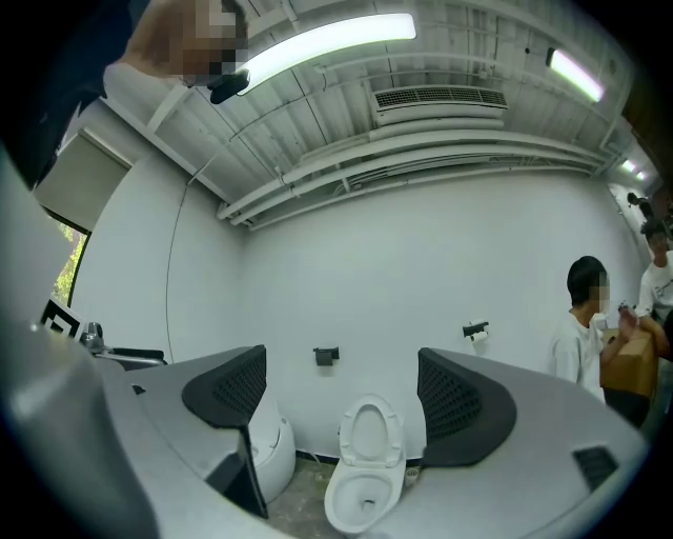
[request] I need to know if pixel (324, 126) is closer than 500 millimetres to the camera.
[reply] no
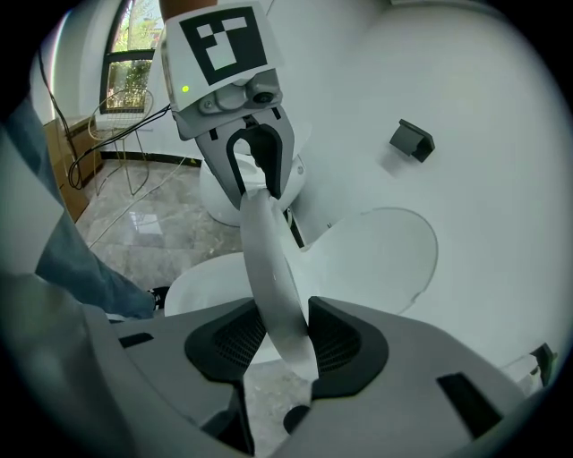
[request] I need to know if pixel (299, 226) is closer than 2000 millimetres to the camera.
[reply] yes
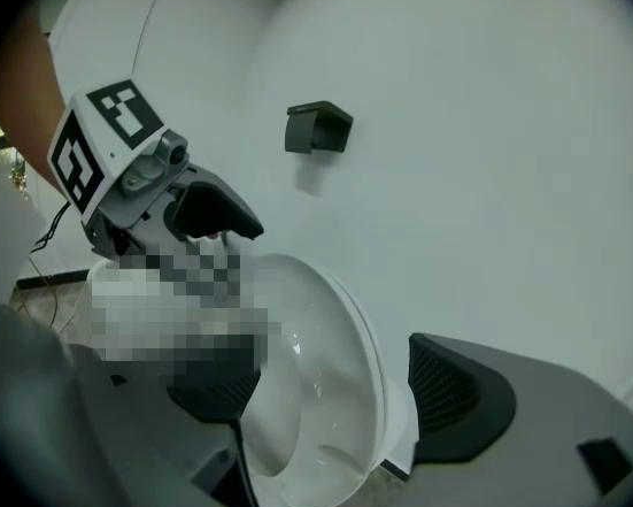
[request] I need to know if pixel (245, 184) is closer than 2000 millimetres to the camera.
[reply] yes
